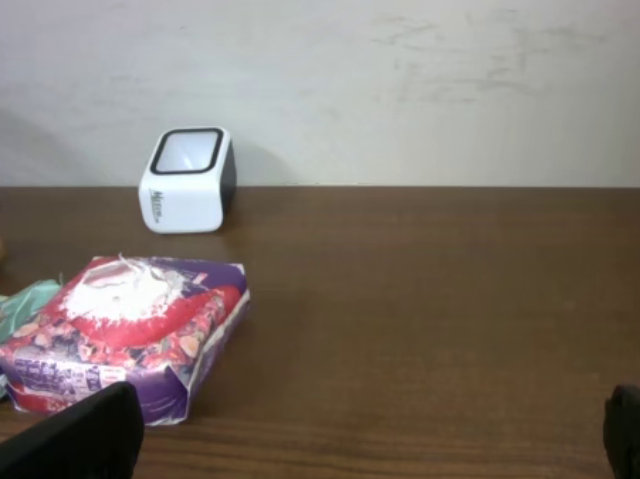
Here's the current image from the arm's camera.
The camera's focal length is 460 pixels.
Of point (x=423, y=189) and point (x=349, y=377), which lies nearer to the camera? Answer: point (x=349, y=377)
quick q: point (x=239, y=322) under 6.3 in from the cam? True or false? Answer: false
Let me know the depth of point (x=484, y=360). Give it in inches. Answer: 13.0
